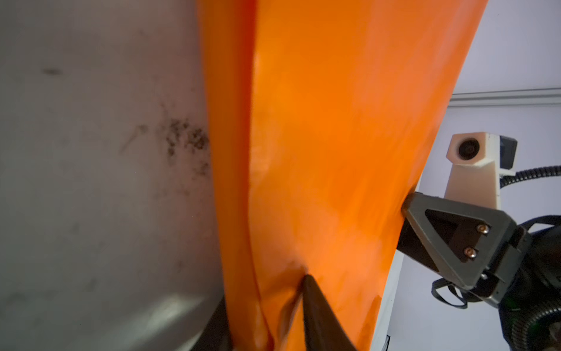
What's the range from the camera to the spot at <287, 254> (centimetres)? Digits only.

8.5

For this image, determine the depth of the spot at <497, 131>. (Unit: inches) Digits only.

22.3

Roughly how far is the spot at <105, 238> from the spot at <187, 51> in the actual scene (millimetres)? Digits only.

56

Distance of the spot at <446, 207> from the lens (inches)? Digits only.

6.6

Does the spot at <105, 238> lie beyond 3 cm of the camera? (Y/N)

Y

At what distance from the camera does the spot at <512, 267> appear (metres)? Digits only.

0.163

